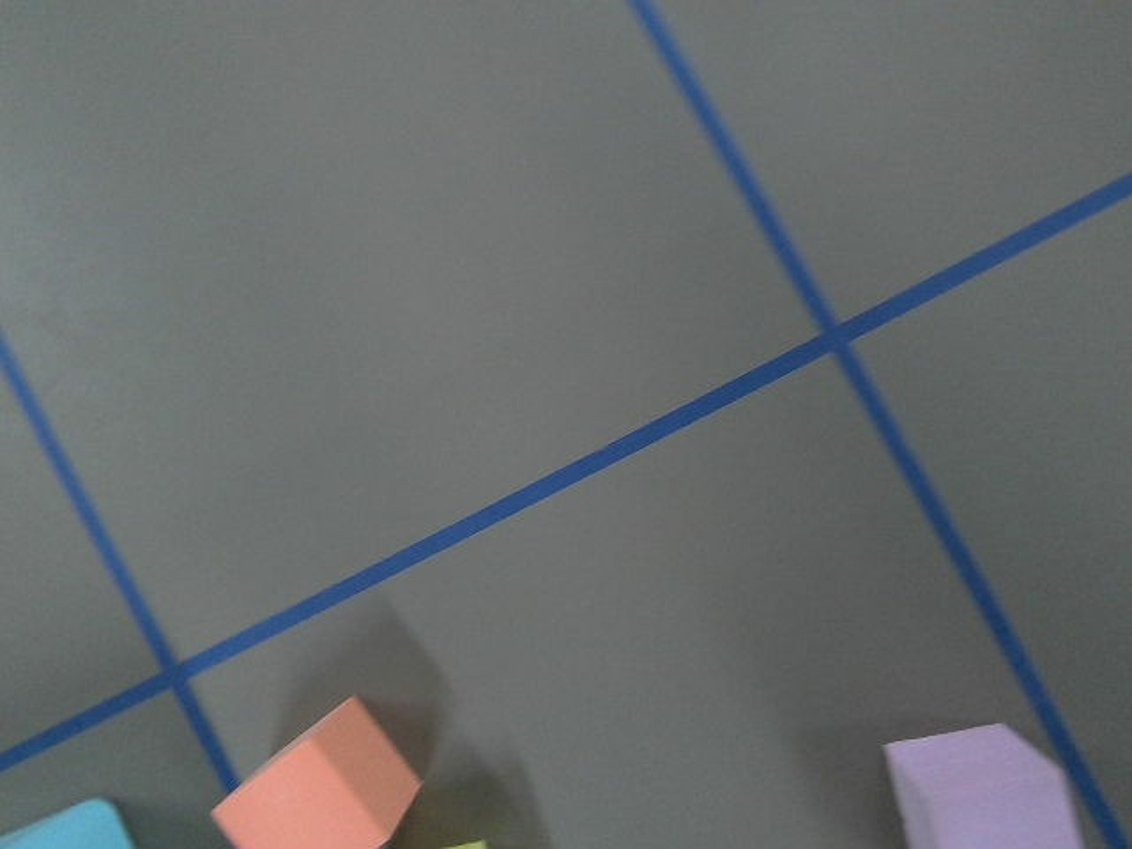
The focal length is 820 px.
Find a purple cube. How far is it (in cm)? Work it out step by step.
Location: (977, 787)
Opposite edges: (901, 811), (1065, 780)
Size in the image = √((1065 − 901)² + (811 − 780)²) = 167 px
Real size ≈ 7.5 cm
Depth = focal length × real size ÷ size in the image = 820 × 7.5 ÷ 167 = 36.8 cm
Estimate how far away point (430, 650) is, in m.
0.426
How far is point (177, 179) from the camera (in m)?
0.437
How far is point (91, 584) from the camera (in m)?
0.441
